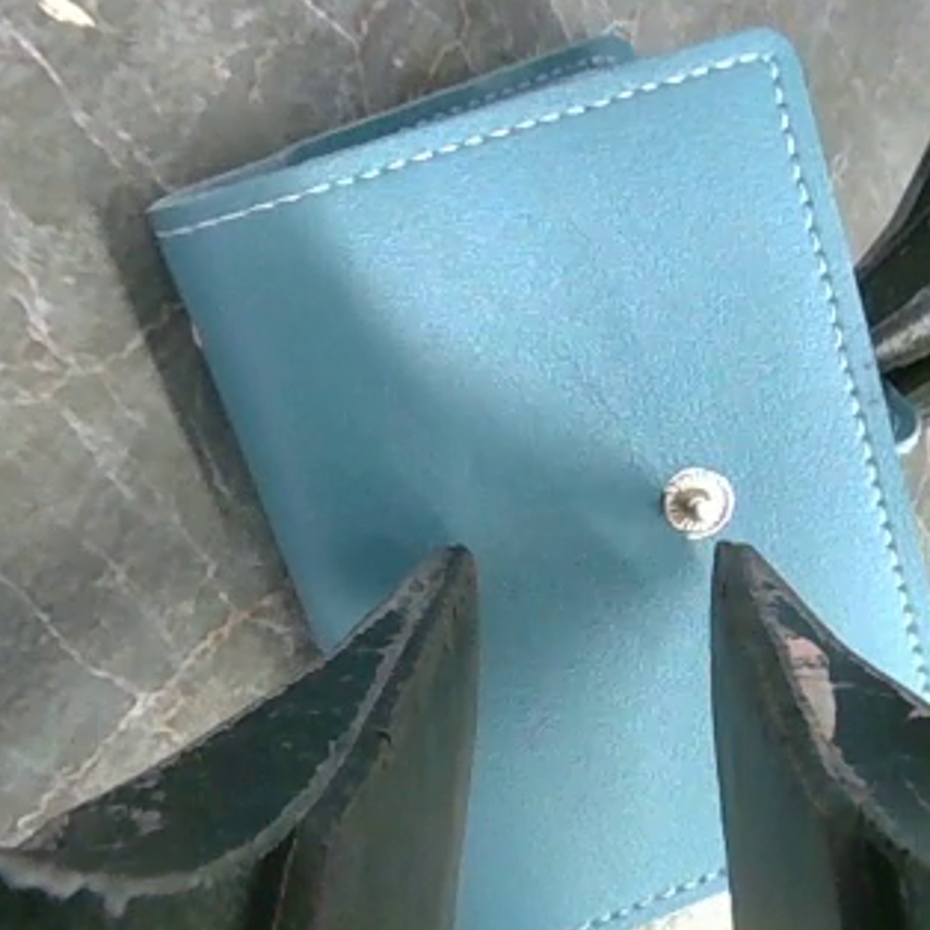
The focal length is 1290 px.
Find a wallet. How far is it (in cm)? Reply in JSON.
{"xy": [519, 291], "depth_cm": 14.5}
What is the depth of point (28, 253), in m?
0.14
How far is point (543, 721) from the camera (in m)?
0.16
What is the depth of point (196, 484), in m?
0.15
